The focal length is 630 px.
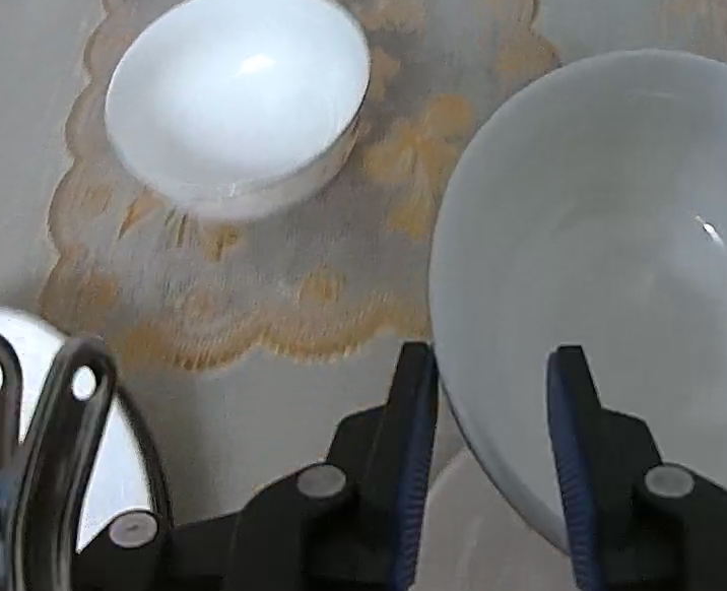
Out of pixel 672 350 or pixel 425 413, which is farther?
pixel 672 350

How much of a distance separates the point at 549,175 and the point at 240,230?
20.0 cm

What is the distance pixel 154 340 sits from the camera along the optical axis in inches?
11.37

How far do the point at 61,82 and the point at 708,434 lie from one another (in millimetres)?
395

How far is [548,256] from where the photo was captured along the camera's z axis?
14.3 centimetres

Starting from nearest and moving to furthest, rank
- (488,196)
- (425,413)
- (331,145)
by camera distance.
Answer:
1. (425,413)
2. (488,196)
3. (331,145)

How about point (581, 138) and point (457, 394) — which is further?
point (581, 138)

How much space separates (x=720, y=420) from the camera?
0.445 feet

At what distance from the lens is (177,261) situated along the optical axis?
30.3 cm

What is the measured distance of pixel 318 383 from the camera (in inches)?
10.88

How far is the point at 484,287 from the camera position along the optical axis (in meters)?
0.128

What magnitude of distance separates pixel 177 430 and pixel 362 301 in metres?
0.106

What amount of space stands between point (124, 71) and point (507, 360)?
236mm

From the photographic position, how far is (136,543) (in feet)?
0.244

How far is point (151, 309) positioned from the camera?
0.965 ft

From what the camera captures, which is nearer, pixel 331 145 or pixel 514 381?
pixel 514 381

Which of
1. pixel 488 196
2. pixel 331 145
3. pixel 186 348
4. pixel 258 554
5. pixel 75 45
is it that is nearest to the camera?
pixel 258 554

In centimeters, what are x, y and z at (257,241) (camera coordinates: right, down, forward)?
(-5.3, -2.6, 30.3)

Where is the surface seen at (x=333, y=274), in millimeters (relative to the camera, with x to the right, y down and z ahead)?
(-14, -10, 295)

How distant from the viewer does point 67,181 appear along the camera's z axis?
0.325 meters

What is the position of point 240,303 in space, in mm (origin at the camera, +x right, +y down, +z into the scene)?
(-59, 5, 293)

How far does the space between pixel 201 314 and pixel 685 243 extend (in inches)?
8.61

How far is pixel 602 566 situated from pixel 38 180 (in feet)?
1.161
